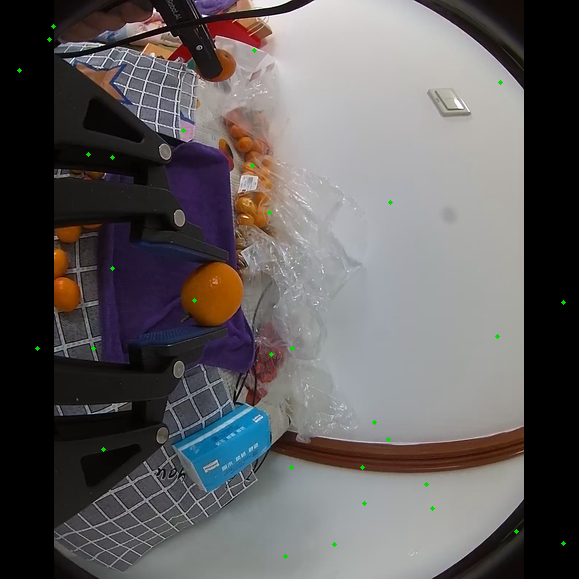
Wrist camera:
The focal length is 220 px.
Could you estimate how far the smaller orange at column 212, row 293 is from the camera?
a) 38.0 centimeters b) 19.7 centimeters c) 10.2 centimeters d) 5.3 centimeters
c
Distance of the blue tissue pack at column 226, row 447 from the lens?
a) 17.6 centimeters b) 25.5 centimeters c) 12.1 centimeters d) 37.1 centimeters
b
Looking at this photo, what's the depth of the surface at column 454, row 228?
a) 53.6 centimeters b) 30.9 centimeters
b
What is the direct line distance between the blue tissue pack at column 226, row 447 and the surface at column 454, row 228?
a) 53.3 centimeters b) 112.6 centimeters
a
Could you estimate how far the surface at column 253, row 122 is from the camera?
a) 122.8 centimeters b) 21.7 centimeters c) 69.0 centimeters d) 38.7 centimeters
d
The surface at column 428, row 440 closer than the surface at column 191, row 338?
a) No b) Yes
a
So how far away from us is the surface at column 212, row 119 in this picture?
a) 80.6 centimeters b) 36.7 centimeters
b
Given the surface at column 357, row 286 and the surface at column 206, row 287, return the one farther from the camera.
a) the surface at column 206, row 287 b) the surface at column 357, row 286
b
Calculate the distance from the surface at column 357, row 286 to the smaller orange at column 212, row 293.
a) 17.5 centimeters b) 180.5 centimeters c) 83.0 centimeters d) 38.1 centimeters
d
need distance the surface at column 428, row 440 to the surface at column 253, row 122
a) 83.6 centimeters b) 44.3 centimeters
a
